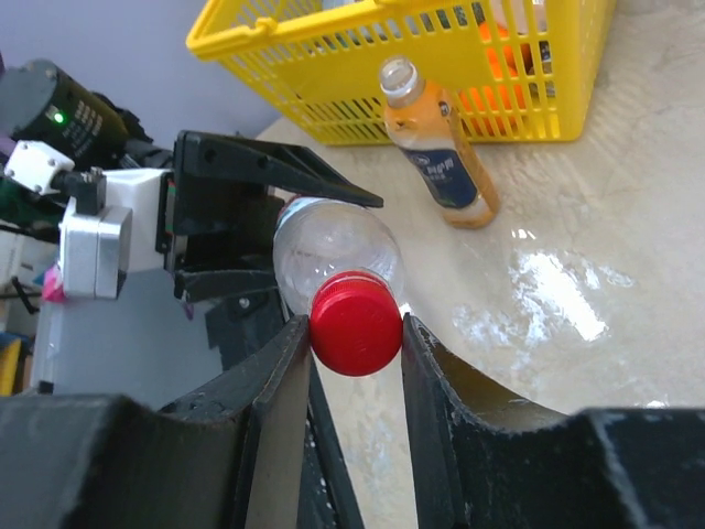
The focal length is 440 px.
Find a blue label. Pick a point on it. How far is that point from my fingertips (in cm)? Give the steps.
Where the fingertips would meet: pixel (357, 323), depth ≈ 14.9 cm
Blue label: pixel (452, 186), depth ≈ 42.7 cm
Ahead = object depth - fingertip depth = 42.7 - 14.9 = 27.8 cm
Right of the fingertips ≈ 9.1 cm
Down from the fingertips ≈ -10.1 cm
Total distance = √(ahead² + right² + down²) = √(27.8² + 9.1² + (-10.1)²) = 30.9 cm
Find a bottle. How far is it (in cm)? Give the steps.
Location: (422, 120)
Edge pixels: (406, 157), (462, 129)
Size in the image = √((462 - 406)² + (157 - 129)²) = 63 px
Real size ≈ 5.4 cm
Distance from the camera = focal length · real size / size in the image = 440 · 5.4 / 63 = 37.7 cm
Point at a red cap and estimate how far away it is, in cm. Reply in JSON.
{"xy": [356, 319], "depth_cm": 13.9}
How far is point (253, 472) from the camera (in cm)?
6.5
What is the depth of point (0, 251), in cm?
233.1
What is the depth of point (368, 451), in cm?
45.4
